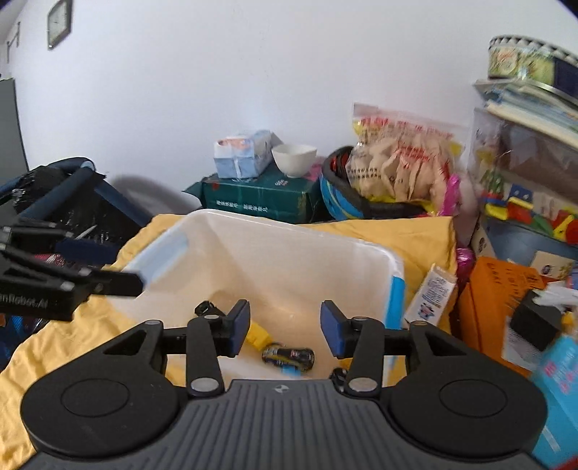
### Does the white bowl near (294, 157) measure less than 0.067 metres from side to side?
no

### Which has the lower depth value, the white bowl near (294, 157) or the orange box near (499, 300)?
the orange box

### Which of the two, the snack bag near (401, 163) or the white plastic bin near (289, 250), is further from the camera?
the snack bag

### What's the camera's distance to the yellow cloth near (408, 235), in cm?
40.2 centimetres

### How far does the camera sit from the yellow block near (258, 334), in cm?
32.7 centimetres

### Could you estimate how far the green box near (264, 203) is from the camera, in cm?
57.6 centimetres

